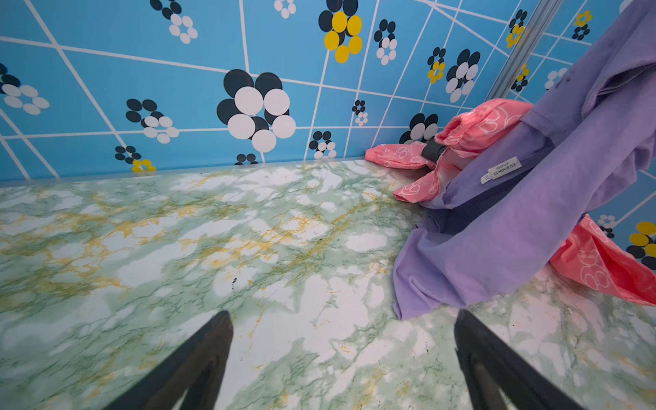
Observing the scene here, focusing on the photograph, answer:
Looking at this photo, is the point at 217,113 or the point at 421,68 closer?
the point at 217,113

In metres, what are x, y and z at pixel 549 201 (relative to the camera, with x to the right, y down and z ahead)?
(0.231, 0.012, 0.256)

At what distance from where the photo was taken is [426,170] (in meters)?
0.647

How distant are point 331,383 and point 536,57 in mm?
890

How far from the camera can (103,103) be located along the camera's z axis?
385 mm

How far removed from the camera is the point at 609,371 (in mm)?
350

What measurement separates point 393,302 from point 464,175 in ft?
0.717

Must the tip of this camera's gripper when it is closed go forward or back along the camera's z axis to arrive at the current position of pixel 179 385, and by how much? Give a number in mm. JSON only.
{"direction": "back", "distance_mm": 27}

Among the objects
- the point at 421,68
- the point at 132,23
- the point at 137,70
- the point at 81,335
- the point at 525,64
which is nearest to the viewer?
the point at 81,335

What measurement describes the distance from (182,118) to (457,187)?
1.709ft

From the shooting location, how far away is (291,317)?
0.313m

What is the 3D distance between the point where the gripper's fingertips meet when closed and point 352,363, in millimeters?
248

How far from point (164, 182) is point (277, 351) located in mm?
360

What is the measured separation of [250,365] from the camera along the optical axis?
0.267 metres

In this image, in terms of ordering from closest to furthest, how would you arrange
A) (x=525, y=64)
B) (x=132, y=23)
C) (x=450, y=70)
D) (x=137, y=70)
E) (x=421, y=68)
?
1. (x=132, y=23)
2. (x=137, y=70)
3. (x=421, y=68)
4. (x=450, y=70)
5. (x=525, y=64)

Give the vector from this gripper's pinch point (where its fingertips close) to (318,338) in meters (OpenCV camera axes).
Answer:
(-0.031, 0.132, 0.207)

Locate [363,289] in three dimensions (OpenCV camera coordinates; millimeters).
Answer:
(35, 148, 364)

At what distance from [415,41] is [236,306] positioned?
2.032 ft

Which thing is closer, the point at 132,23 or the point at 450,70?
the point at 132,23

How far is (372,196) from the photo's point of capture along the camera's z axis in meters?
0.534

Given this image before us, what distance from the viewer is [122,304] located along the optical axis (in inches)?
11.18

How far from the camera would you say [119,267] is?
313mm

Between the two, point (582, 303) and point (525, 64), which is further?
point (525, 64)

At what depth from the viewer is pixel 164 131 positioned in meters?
0.446

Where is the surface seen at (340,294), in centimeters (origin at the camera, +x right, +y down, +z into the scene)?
(-0.2, 14.9, 35.1)

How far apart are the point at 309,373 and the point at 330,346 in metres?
0.037

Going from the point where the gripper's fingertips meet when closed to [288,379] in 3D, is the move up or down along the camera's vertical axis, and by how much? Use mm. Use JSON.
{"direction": "down", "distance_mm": 154}
